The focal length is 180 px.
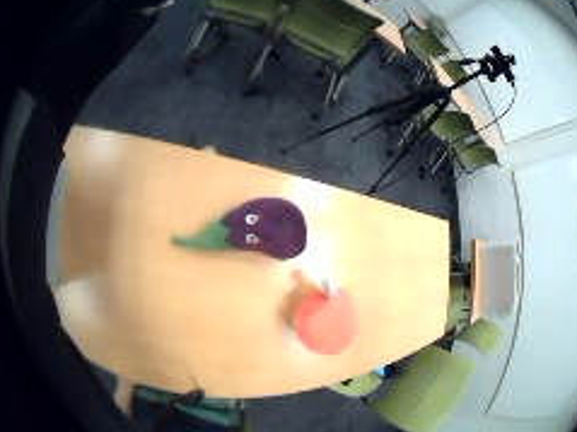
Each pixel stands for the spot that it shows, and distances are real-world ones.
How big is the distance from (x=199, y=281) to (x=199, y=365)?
0.516 feet

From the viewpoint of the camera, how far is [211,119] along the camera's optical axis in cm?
114.5

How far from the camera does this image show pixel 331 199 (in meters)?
0.380

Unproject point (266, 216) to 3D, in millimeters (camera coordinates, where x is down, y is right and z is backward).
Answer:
(0, -33, -276)

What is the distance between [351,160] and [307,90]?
29.80 inches

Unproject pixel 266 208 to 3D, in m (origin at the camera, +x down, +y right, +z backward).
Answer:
(-0.011, -0.033, -0.277)

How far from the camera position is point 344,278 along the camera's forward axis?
0.360m

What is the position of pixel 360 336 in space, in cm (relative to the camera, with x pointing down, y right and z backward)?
(28.6, 15.9, -35.0)

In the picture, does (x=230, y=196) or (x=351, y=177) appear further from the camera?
(x=351, y=177)

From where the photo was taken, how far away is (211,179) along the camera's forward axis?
310 millimetres

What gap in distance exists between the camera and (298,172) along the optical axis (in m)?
1.259

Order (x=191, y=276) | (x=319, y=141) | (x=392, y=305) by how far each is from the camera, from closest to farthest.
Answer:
(x=191, y=276)
(x=392, y=305)
(x=319, y=141)

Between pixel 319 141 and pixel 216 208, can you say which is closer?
pixel 216 208

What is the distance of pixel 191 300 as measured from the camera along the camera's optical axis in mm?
267

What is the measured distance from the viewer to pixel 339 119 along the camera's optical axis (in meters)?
1.485

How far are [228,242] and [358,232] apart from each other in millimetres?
278

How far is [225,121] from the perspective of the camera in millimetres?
1173

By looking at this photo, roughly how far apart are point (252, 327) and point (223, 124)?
1.256 metres

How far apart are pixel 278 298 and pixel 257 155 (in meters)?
1.051

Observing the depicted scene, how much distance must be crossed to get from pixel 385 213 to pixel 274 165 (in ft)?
3.027

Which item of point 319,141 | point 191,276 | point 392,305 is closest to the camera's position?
point 191,276

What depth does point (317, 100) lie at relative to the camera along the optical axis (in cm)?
145.2

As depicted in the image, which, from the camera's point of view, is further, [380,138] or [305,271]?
[380,138]
